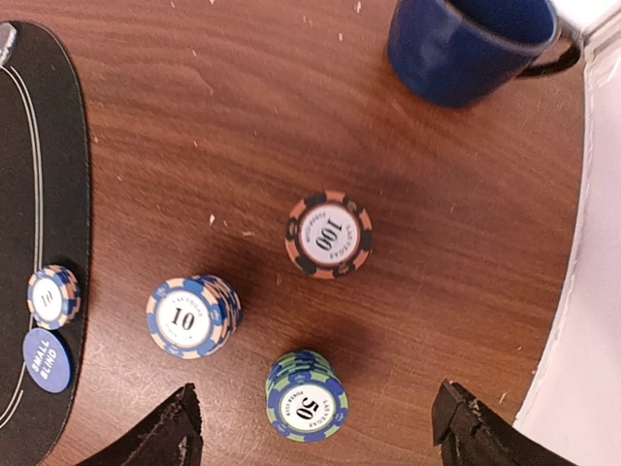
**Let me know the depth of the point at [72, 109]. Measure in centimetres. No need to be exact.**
About 19 centimetres from the camera.

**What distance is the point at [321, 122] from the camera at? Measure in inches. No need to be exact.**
Maybe 8 inches.

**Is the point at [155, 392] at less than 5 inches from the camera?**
No

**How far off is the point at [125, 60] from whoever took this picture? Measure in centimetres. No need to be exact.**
Roughly 19 centimetres from the viewpoint.

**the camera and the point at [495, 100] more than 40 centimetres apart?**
No

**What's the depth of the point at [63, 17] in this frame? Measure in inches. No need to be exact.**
Somewhere near 8 inches.

